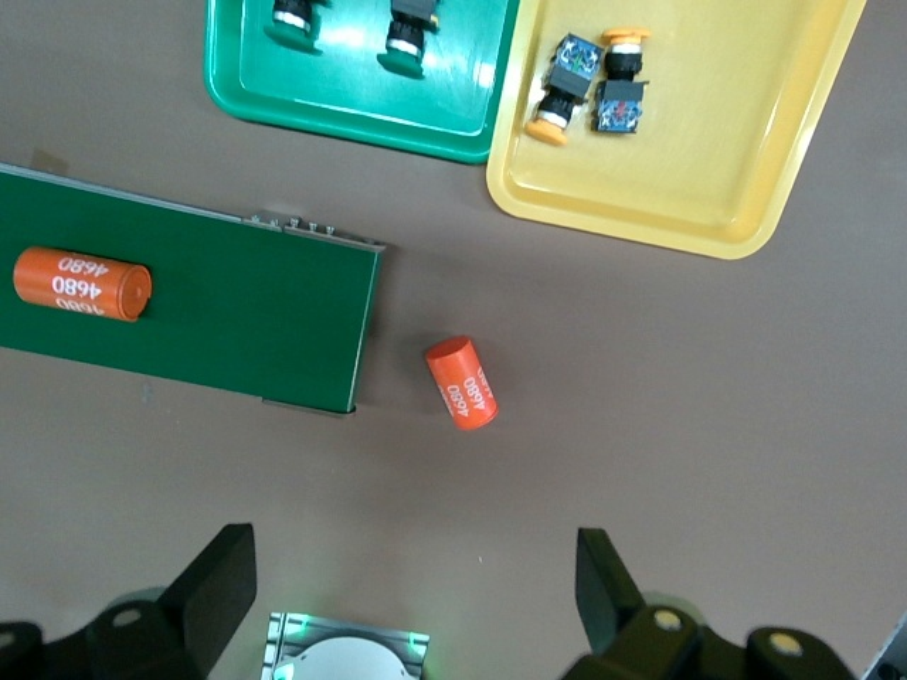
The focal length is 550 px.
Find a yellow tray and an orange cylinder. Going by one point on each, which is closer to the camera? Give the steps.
Yellow tray: pixel (739, 71), depth ≈ 46.5 cm
Orange cylinder: pixel (87, 284), depth ≈ 41.8 cm
Depths: 41.8 < 46.5
Closer: orange cylinder
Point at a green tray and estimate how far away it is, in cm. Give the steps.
Location: (335, 92)
Edges: (206, 81), (502, 81)
Size in pixels = 502 - 206 = 296 px
True size ≈ 24.3 cm
Distance = focal length · true size / size in pixels = 550 · 24.3 / 296 = 45.2 cm
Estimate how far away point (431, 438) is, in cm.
58.6
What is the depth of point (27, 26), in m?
0.45
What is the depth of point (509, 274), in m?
0.53
